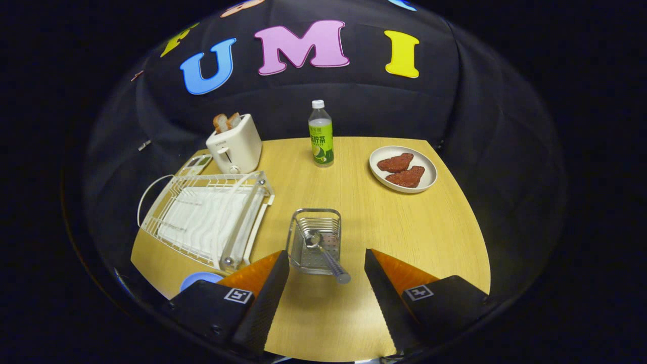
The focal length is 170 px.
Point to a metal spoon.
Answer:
[330,263]

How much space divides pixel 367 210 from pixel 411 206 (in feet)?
0.372

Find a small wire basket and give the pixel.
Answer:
[316,214]

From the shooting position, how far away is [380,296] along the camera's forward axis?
87 millimetres

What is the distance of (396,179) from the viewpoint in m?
0.424

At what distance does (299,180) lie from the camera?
46.2 centimetres

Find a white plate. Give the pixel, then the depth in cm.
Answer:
(403,168), 45.5 cm

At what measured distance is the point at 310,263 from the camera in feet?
0.928

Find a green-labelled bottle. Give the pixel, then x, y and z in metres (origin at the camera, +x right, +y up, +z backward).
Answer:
(321, 133), at (-0.016, 0.164, -0.412)

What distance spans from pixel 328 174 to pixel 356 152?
0.503ft

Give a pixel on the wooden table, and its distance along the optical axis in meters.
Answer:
[394,227], 0.332 meters

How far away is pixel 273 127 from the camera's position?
27.18 inches

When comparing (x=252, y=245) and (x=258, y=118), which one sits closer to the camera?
(x=252, y=245)

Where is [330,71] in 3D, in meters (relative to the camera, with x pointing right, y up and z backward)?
(0.011, 0.527, -0.490)

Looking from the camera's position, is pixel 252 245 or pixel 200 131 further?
pixel 200 131

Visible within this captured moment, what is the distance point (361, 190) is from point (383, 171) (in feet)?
0.370

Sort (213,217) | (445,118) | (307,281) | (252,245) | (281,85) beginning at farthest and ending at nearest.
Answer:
(445,118), (281,85), (213,217), (252,245), (307,281)

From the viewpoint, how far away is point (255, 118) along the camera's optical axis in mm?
641

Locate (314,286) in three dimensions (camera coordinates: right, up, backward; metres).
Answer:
(-0.025, -0.203, -0.250)

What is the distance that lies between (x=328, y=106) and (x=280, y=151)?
298mm

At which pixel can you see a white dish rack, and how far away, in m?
(201, 222), 0.348 m

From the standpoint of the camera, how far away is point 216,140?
376 mm

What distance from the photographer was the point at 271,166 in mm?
527
